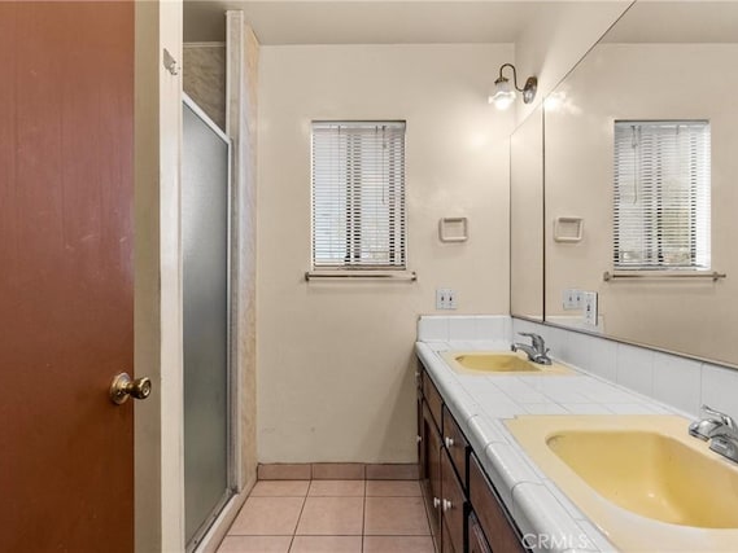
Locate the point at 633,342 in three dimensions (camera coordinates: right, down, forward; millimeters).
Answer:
(849, 212, 1221)

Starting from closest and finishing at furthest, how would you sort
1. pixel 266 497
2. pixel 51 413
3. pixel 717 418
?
pixel 51 413, pixel 717 418, pixel 266 497

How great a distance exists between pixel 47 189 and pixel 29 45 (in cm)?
24

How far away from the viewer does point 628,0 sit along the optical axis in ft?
4.22

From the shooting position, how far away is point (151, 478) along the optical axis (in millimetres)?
1104

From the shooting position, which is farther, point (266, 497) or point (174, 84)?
point (266, 497)

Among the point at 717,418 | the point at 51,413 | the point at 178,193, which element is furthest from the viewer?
the point at 178,193

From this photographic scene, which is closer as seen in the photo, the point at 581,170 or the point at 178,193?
the point at 178,193

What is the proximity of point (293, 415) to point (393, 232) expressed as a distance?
1236 mm

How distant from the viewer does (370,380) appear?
225cm

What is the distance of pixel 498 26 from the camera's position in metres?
2.09

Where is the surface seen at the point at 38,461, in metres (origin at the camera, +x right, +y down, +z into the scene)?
(-0.57, 0.32, 0.65)

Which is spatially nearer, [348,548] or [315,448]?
[348,548]

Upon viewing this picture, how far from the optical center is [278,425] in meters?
2.24

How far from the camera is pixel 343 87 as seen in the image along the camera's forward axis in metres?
2.25

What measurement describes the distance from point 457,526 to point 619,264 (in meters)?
1.00

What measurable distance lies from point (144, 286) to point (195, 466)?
2.93 ft

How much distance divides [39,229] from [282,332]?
5.41ft

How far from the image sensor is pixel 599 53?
140cm

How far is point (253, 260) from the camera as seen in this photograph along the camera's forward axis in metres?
2.17

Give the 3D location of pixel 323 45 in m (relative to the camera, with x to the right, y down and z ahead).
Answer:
(-0.27, -1.36, 2.24)

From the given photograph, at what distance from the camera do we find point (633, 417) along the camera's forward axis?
0.97 m

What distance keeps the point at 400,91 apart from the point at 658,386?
1.94 metres
